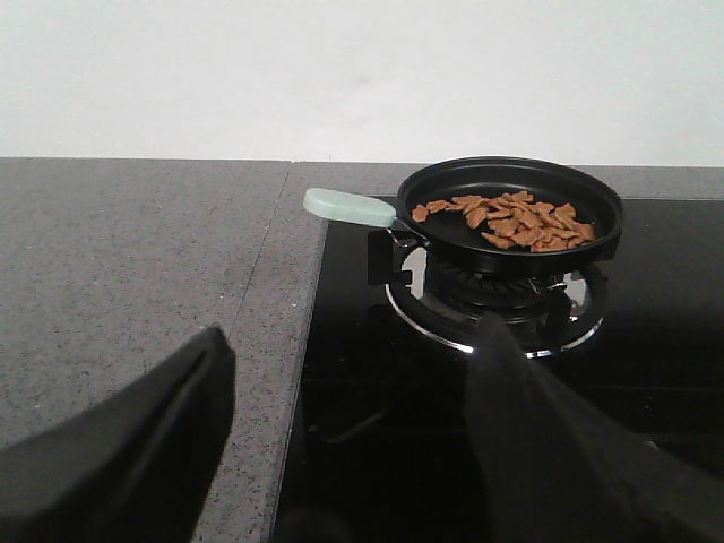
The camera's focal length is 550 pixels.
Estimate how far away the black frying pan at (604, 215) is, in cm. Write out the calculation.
Physical size ~ 20.8 cm
Edges: (325, 218), (622, 218)
Size in pixels = 622 - 325 = 297 px
Depth = focal length * physical size / size in pixels = 550 * 20.8 / 297 = 38.5 cm
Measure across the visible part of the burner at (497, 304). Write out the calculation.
Physical size ~ 16.2 cm
Edges: (387, 294), (601, 315)
Size in pixels = sqrt((601 - 387)**2 + (315 - 294)**2) = 215 px
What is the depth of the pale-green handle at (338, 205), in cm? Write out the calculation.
Physical size ~ 6.2 cm
Edges: (303, 199), (394, 216)
Size in pixels = sqrt((394 - 303)**2 + (216 - 199)**2) = 93 px
Depth = focal length * physical size / size in pixels = 550 * 6.2 / 93 = 36.7 cm
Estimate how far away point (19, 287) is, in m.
0.473
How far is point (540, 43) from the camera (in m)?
0.622
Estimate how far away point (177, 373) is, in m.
0.094
